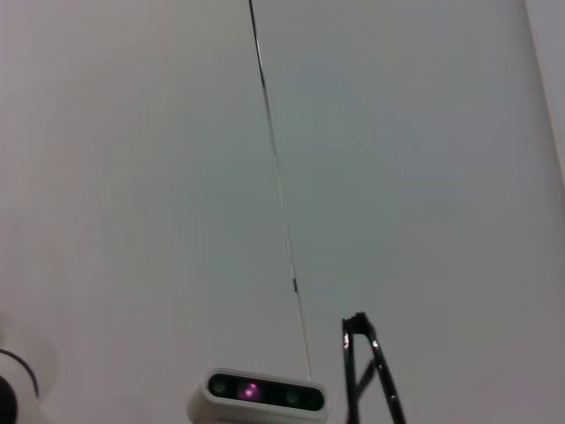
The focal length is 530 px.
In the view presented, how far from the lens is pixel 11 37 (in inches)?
25.09

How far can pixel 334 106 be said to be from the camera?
621 mm

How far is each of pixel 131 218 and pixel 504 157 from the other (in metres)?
0.434

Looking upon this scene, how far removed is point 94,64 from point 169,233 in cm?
21.7

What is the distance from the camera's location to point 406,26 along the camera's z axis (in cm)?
62.7

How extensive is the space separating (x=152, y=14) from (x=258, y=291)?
34.5cm

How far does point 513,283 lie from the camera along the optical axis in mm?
611

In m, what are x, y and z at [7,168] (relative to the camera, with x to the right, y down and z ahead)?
(-0.325, -0.052, 0.625)

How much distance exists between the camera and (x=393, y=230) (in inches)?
24.12

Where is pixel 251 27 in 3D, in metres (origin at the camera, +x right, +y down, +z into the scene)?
(-0.044, -0.217, 0.628)

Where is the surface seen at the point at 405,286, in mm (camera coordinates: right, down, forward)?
(134, 84, 613)

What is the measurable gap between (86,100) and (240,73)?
0.593ft

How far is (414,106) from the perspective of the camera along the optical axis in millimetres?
622

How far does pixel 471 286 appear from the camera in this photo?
61.0 centimetres

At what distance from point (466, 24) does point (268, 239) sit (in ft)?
1.115

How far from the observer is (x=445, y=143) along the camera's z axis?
61.9cm

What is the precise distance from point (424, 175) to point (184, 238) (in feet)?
0.935

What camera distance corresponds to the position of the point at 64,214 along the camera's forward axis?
620 millimetres
